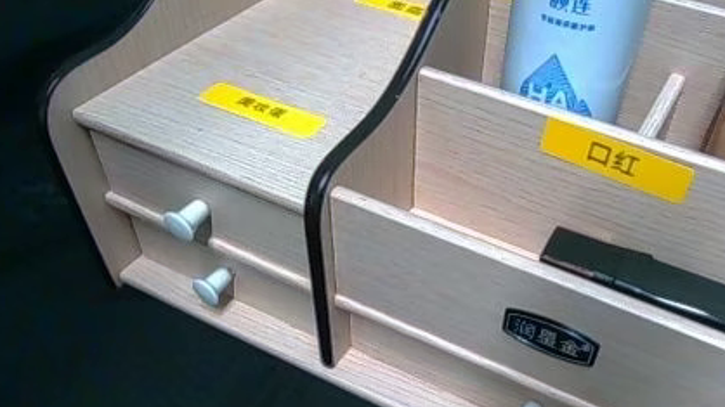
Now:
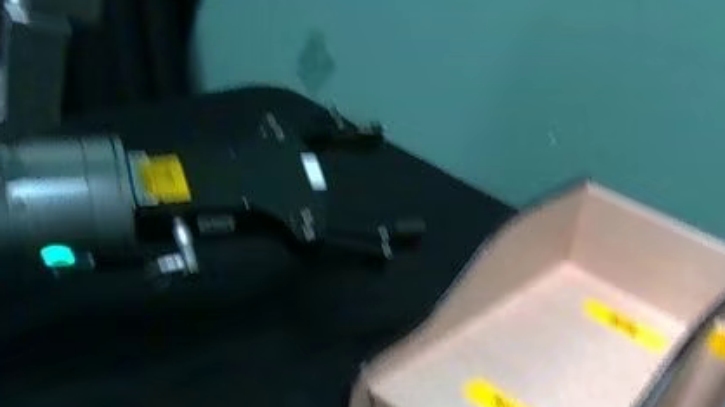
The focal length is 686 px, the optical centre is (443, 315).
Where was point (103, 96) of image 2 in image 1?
out of view
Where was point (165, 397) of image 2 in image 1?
out of view
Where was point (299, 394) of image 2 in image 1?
[45, 183]
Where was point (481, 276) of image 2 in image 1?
out of view
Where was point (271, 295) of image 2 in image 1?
out of view
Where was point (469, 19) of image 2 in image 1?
out of view
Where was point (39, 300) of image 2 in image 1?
out of view
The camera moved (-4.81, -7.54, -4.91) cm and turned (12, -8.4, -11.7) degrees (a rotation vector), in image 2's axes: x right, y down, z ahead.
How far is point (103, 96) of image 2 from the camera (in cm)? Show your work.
In image 1: out of view, so can't triangulate
Estimated depth ≈ 91.7 cm
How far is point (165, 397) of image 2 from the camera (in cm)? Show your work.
In image 1: out of view, so can't triangulate
Estimated depth ≈ 41.2 cm
